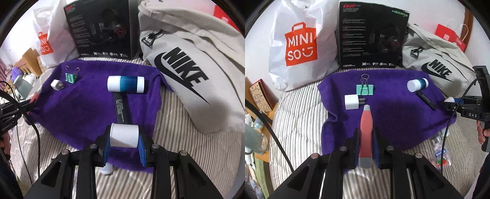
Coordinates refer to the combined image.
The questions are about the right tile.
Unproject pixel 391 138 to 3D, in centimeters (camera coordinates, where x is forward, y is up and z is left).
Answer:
(17.9, -6.5, -5.1)

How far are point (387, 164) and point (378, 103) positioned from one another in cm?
17.5

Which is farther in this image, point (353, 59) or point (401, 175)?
point (353, 59)

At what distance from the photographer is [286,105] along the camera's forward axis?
0.674 feet

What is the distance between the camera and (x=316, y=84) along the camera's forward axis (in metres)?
0.26

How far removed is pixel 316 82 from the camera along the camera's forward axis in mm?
263

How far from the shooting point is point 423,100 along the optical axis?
24.5cm

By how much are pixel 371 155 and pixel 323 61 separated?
248 millimetres

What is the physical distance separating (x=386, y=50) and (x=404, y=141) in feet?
0.92

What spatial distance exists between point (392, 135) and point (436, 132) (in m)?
0.12

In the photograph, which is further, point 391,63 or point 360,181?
point 391,63

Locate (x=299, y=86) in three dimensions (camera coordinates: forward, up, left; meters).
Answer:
(0.251, 0.065, 0.219)

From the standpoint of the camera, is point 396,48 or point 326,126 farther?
point 396,48

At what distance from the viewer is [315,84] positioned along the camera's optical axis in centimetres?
25.8

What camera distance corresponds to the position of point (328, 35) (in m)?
0.17

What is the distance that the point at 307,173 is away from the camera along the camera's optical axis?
4.2 cm

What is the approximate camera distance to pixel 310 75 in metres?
0.22
